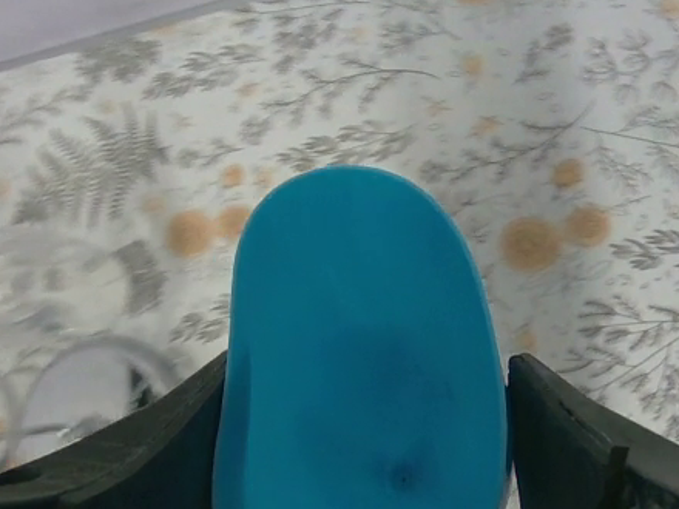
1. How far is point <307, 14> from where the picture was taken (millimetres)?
Approximately 489 millimetres.
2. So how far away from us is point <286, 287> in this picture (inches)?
Approximately 5.2 inches.
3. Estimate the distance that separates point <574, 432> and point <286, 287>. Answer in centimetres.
Approximately 6.6 centimetres.
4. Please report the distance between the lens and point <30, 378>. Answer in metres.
Approximately 0.515 metres.
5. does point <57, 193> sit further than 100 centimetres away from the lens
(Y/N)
N.
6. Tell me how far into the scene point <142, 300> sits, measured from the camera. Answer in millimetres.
Approximately 494 millimetres.
